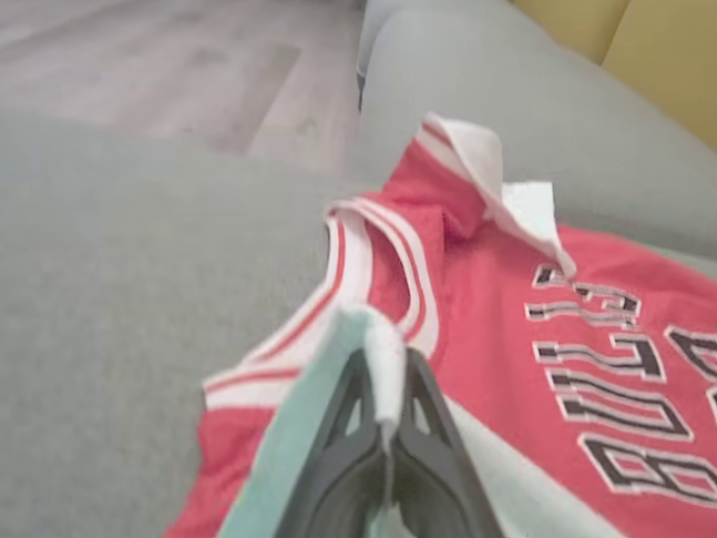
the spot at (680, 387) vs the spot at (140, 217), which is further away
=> spot at (140, 217)
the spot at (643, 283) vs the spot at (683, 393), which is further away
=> spot at (643, 283)
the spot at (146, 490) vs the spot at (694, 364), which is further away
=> spot at (694, 364)
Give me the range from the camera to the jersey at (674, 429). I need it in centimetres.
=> 21.4
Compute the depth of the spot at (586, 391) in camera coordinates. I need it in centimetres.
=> 22.4
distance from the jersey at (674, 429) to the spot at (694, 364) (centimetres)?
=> 5.4
